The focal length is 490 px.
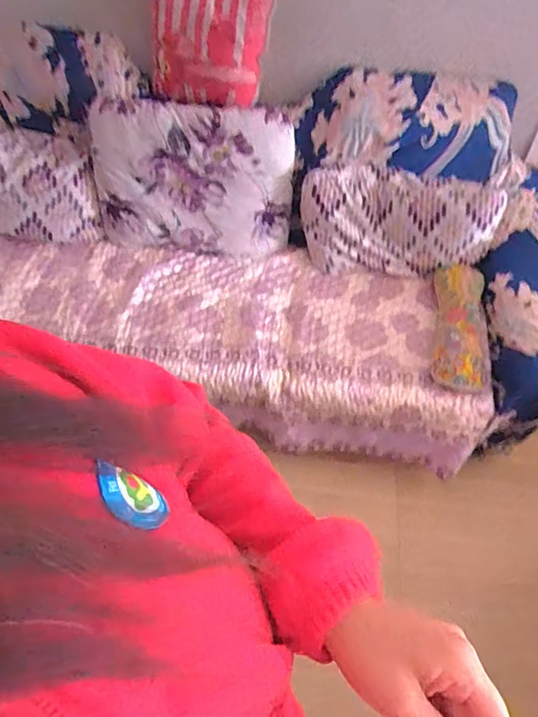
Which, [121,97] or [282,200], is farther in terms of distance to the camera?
[282,200]

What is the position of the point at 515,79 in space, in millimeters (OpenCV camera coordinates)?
(761, -861, 1518)

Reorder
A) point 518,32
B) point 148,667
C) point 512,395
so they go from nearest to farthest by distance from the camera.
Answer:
point 148,667
point 512,395
point 518,32

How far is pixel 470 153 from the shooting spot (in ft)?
4.961

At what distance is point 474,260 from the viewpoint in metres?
1.554

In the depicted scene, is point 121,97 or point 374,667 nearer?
point 374,667

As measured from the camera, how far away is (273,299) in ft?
5.058

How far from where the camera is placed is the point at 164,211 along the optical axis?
148.0 cm

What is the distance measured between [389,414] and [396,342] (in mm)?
224

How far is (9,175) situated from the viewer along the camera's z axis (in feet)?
4.370

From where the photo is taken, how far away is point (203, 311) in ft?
4.884

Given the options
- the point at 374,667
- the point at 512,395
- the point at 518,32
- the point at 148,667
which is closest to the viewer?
the point at 148,667

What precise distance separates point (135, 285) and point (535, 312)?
3.828 ft

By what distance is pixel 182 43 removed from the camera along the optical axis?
140.8cm

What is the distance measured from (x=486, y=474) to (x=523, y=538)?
8.54 inches

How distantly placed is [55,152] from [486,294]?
136.9 cm

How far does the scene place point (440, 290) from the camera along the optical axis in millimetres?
1527

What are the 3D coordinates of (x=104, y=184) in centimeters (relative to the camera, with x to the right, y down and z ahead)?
(-48.8, -51.7, 146.1)

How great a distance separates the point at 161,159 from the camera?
139.6 centimetres

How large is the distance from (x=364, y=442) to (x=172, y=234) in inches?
34.08

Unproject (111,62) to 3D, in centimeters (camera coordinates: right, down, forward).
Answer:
(-44.3, -83.3, 138.3)

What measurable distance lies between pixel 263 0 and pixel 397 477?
4.842ft

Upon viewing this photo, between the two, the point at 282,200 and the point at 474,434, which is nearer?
the point at 474,434
